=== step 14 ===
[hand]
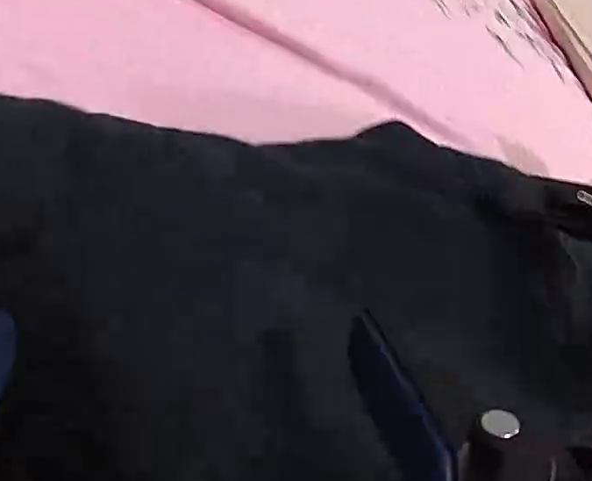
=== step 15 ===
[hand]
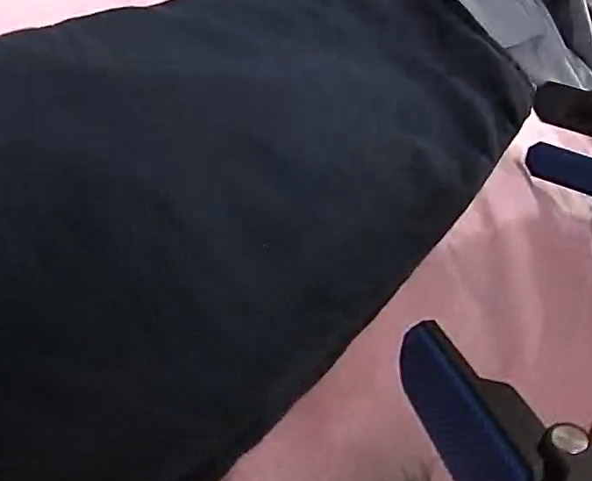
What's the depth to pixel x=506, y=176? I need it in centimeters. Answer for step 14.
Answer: 25.6 centimetres.
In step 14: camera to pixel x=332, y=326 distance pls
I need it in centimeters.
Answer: 16.3 centimetres.
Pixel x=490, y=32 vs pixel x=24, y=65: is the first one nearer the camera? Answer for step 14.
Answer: No.
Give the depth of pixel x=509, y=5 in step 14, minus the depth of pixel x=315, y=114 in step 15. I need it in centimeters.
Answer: 48.0 centimetres.
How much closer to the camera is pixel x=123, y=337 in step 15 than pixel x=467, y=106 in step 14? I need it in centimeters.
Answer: 26.2 centimetres.
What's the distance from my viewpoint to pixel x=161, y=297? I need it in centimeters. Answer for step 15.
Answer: 12.9 centimetres.
